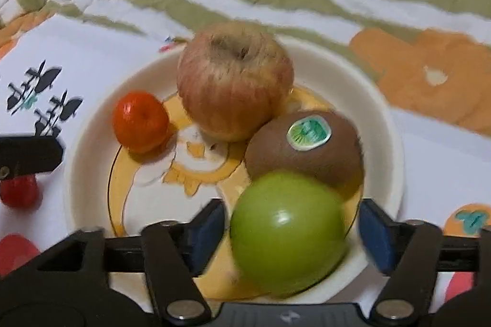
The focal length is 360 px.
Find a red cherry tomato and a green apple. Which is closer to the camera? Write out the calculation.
Red cherry tomato: pixel (19, 193), depth ≈ 19.3 cm
Green apple: pixel (287, 221), depth ≈ 13.3 cm
Comparison: 13.3 < 19.3
Answer: green apple
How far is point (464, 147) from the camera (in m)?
0.238
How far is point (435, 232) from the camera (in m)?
0.090
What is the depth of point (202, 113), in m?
0.193
